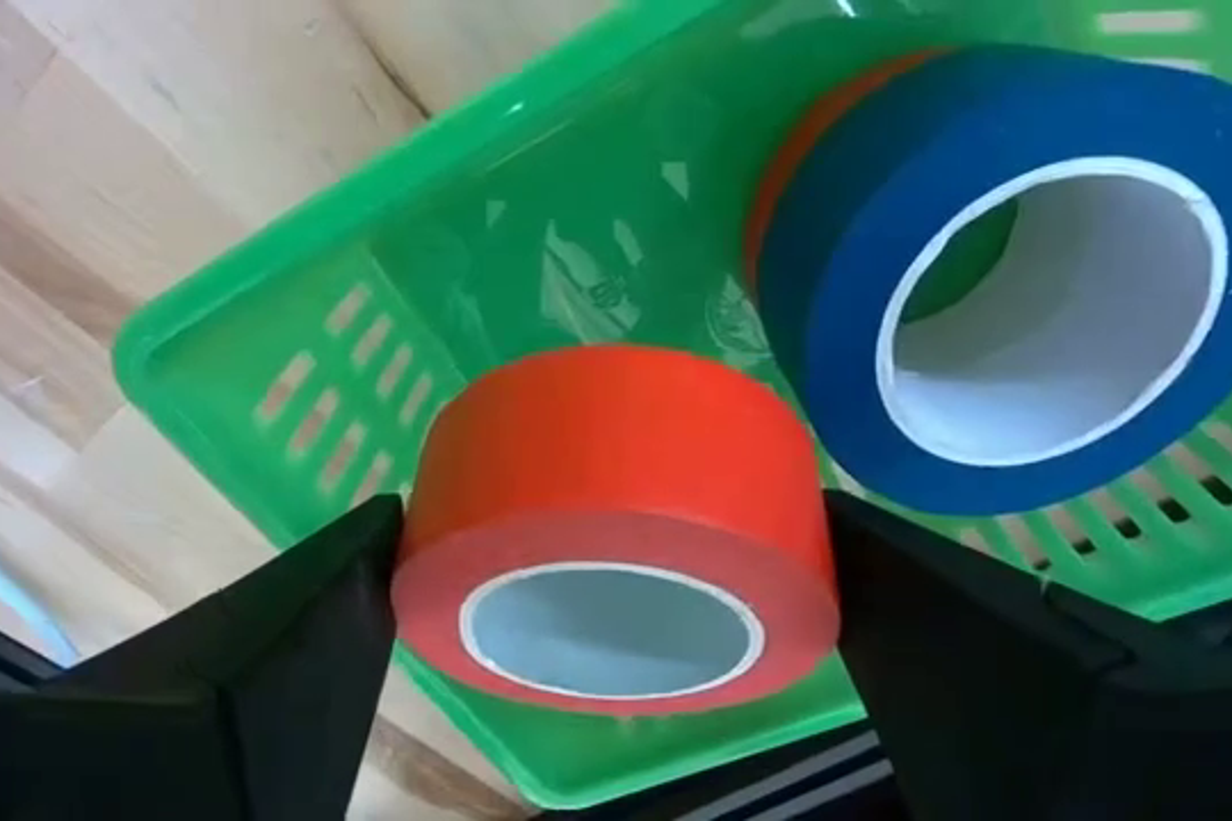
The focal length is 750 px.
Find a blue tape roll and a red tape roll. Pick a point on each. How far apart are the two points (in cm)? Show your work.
Blue tape roll: at (986, 409), depth ≈ 11.2 cm
Red tape roll: at (617, 591), depth ≈ 10.7 cm
Difference in the image plane ≈ 6.2 cm
Depth difference = 11.2 - 10.7 = 0.5 cm
Straight-line distance = sqrt(difference in the image plane^2 + depth difference^2) = sqrt(6.2^2 + 0.5^2) = 6.2 cm
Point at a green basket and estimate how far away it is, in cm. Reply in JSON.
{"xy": [537, 231], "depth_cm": 13.7}
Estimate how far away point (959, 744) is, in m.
0.074
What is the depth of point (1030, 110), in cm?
7.9
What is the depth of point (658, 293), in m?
0.143
